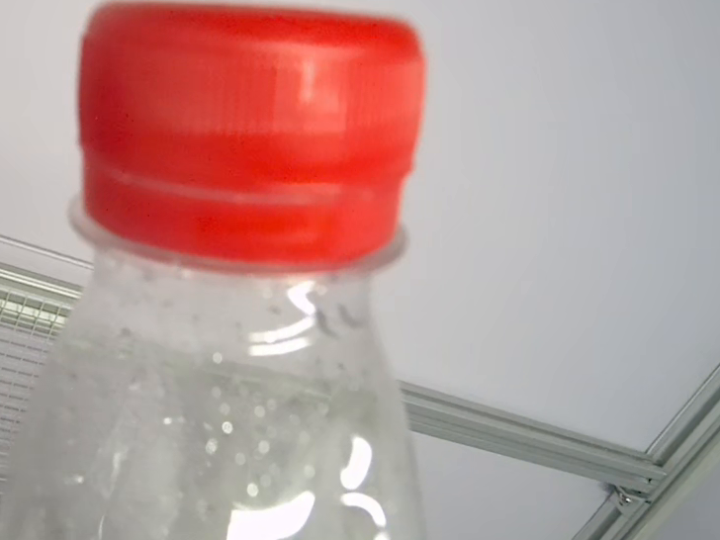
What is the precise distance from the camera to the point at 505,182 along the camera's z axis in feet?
2.00

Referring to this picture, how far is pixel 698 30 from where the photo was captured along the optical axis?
2.024 ft

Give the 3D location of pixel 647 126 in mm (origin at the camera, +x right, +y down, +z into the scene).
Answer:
(222, -112, 642)

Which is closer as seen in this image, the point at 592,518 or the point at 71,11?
the point at 71,11

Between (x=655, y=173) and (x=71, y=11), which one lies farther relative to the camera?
(x=655, y=173)

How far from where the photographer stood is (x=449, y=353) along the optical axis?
679 mm

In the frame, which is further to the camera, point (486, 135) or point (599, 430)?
point (599, 430)

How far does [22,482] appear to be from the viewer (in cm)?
7.3

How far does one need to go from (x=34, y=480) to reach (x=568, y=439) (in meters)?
0.77

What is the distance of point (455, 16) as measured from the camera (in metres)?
0.52

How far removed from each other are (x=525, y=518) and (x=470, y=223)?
0.39m

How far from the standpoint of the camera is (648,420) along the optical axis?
836 millimetres

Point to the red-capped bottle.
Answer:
(194, 499)

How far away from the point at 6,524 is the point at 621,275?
700mm

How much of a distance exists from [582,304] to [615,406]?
0.15 metres

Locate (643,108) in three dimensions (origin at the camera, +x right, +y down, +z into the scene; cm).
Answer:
(21.6, -12.4, 63.1)

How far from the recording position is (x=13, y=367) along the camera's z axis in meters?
0.50

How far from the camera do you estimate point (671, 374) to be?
811mm
